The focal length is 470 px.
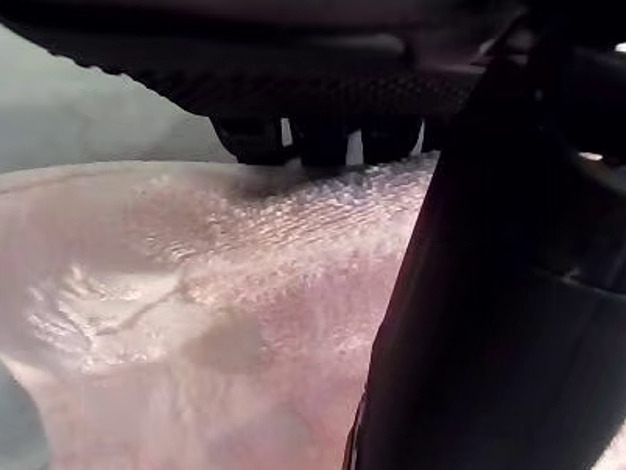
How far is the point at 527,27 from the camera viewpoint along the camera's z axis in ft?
0.160

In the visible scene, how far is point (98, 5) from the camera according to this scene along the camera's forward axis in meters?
0.062

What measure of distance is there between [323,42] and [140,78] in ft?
0.107

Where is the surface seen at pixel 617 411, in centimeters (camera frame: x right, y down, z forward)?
(3.9, 2.3, 5.5)

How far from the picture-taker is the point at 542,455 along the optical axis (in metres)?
0.055

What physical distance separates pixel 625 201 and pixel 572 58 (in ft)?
0.051

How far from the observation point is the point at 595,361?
0.050 m

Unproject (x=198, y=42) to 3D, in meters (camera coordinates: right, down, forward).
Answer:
(-0.014, -0.024, 0.065)

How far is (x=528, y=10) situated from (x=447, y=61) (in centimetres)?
1.3

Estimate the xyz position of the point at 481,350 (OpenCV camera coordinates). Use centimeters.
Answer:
(2.0, 1.4, 5.4)

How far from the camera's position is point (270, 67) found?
0.070 metres

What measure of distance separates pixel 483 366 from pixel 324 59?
4.4 centimetres

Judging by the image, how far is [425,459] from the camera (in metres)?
0.061

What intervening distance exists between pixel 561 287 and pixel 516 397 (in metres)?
0.016

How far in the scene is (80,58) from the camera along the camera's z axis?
75 mm

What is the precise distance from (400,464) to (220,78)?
0.205ft

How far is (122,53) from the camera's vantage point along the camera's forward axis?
0.071m

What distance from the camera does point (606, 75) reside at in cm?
4.3
